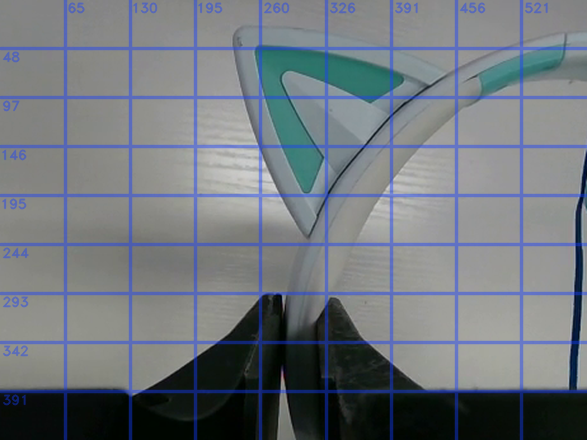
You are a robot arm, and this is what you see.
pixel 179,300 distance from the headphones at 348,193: 195 millimetres.
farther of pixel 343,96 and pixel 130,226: Pixel 130,226.
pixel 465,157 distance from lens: 356 millimetres.
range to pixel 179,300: 290 millimetres.
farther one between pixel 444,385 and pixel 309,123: Pixel 444,385.
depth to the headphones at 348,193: 120 millimetres.
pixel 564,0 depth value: 395 millimetres.
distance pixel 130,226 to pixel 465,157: 233 millimetres.
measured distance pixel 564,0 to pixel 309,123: 379 millimetres.
